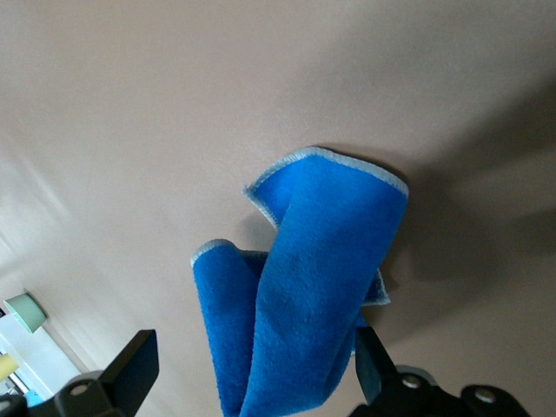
- Looking at the image, how far left or right of the fingertips is the blue cloth near column 281, row 307? Answer in centimetres.
- 1.1 centimeters to the right.
